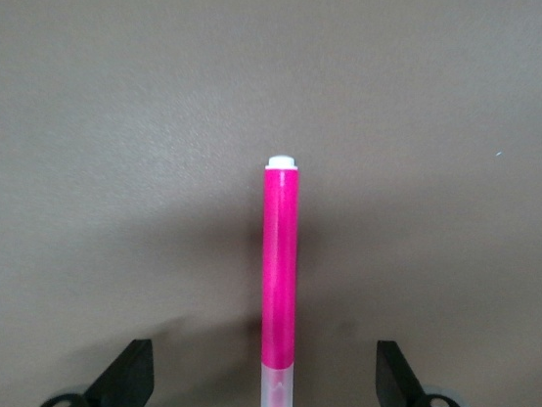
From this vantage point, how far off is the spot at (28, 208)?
7in

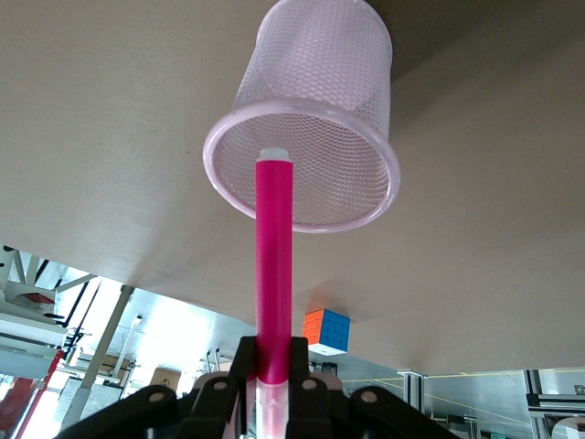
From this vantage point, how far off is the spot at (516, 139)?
9in

